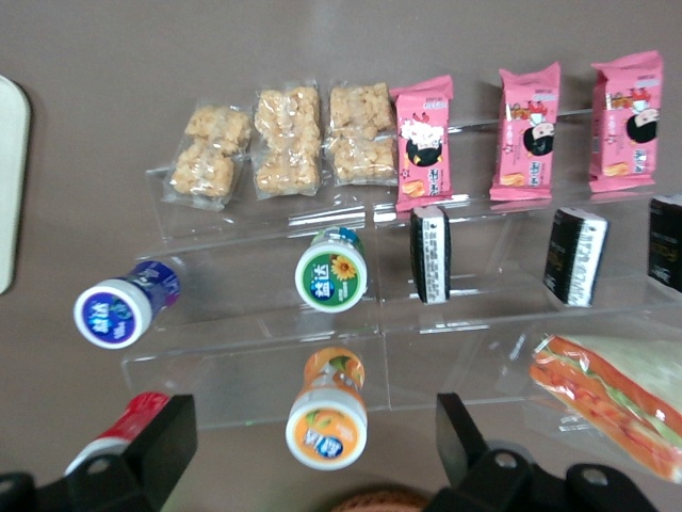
If someone viewed this photo upside down, would the orange gum at x=327, y=416 look higher than the green gum at x=331, y=272 to them?
a. yes
b. no
Answer: a
Which is horizontally closer to the image's left edge, the orange gum at x=327, y=416 or the black packet at x=431, y=254?
a. the black packet
b. the orange gum
Answer: b
A gripper sweeps horizontally across the image from the right edge to the left edge. Which does it pass first, the black packet at x=431, y=254 or the orange gum at x=327, y=416?
a. the orange gum
b. the black packet
Answer: b
